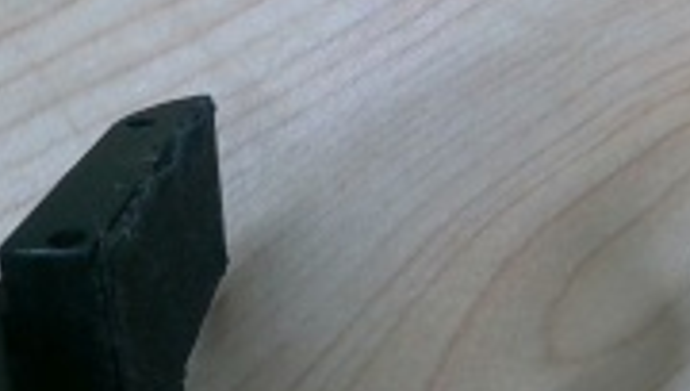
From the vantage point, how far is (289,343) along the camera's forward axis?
0.354ft

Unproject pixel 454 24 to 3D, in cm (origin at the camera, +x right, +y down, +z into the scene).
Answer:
(1.7, -2.6, 12.4)

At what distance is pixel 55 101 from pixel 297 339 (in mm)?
48

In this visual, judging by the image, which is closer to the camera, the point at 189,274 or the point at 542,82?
the point at 189,274

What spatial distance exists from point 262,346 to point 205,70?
0.041 metres

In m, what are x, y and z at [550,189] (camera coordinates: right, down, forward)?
(0.029, -0.001, 0.115)

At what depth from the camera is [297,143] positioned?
4.62 inches

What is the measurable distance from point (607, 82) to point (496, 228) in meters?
0.029

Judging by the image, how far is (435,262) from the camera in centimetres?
11.1

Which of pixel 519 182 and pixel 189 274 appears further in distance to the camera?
pixel 519 182

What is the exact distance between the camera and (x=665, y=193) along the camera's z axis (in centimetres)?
11.4

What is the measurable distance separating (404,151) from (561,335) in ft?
0.108

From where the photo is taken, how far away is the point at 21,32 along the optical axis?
4.86 inches

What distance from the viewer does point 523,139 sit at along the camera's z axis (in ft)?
0.385

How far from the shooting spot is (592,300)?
10.9cm

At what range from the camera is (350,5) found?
12.5 centimetres

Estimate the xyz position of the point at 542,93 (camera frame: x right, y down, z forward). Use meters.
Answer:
(0.029, -0.015, 0.120)

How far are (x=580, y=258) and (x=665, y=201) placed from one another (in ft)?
0.050

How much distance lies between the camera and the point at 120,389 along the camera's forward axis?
0.072 meters

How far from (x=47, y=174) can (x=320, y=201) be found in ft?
0.122
